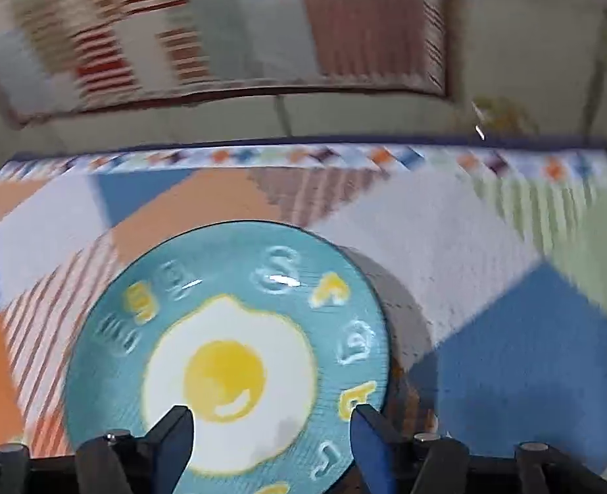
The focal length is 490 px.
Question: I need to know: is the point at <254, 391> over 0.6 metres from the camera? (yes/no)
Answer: No.

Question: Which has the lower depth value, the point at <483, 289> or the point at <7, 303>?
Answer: The point at <483, 289>.

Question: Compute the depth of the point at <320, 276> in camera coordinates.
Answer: Around 0.305 metres.

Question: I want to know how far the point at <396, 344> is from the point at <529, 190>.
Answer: Around 0.161 metres.

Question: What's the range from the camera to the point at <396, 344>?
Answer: Around 0.290 metres.

